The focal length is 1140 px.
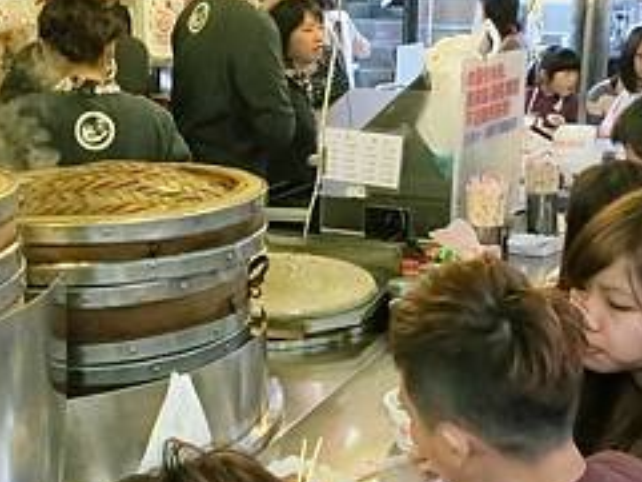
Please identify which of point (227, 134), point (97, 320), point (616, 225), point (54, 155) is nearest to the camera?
point (97, 320)

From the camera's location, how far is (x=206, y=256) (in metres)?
1.77

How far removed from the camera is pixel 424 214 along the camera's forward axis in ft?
10.0

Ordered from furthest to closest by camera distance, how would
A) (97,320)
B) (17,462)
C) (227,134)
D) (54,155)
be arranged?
(227,134)
(54,155)
(97,320)
(17,462)

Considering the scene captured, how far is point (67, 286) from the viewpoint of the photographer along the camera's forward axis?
1.65 m

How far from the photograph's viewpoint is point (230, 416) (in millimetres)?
1885

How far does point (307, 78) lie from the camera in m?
4.88

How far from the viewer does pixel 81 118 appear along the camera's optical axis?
8.41 ft

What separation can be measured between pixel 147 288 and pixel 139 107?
100 cm

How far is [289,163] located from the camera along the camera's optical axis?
13.4ft

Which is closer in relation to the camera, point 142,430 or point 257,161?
point 142,430

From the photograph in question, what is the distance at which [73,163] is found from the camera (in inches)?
101

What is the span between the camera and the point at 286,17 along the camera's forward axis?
4.76m

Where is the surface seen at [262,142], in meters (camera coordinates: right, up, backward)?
(-0.20, 0.34, -3.86)

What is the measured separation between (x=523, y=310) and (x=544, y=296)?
0.09 metres

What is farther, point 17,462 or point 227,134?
point 227,134

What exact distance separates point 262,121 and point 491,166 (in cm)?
85

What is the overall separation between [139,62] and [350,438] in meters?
2.25

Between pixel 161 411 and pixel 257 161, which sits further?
pixel 257 161

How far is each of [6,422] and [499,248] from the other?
2091 millimetres

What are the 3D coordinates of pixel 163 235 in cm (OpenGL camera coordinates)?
(-24, 1, -171)

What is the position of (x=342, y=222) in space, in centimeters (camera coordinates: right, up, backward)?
(5, 5, -311)

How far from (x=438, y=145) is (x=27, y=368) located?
181 cm
